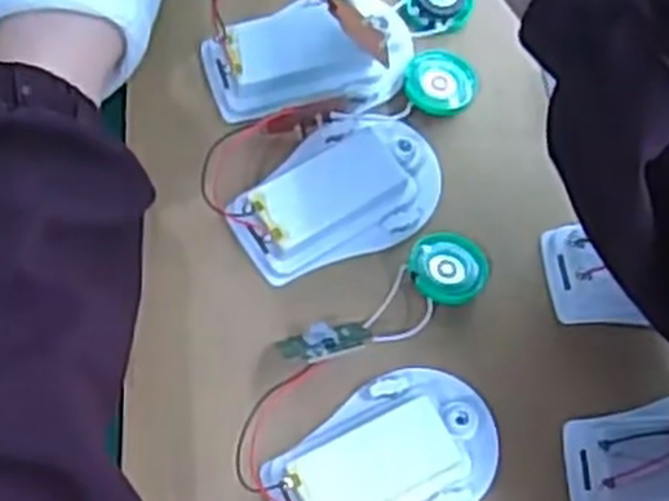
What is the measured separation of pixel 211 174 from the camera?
1.215ft

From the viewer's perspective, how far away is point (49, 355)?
0.908 ft

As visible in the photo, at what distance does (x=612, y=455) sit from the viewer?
32.4 cm

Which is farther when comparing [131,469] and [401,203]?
[401,203]

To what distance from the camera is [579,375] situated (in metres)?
0.35

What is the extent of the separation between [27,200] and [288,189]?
0.322 feet

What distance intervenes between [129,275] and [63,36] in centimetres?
8.0

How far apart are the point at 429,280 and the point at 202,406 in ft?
0.30

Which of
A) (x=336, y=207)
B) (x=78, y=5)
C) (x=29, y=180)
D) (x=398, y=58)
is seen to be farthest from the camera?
(x=398, y=58)

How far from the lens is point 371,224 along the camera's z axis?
358mm

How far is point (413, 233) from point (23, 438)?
0.16 m

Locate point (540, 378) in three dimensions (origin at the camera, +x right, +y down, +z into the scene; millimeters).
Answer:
(75, 47, 353)

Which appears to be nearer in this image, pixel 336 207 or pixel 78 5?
pixel 78 5

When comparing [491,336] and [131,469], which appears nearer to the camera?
[131,469]

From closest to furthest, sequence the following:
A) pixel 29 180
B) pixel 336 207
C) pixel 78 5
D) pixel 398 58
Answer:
pixel 29 180, pixel 78 5, pixel 336 207, pixel 398 58

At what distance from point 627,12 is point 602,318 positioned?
0.445 feet

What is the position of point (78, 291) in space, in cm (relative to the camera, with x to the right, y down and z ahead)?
(-7.7, 1.2, 29.0)

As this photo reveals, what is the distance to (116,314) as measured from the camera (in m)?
0.31

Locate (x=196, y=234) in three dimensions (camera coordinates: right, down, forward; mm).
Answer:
(-51, -6, 361)

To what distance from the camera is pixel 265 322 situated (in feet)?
1.14

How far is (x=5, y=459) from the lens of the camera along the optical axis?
0.855ft

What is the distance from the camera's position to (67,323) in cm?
28.3
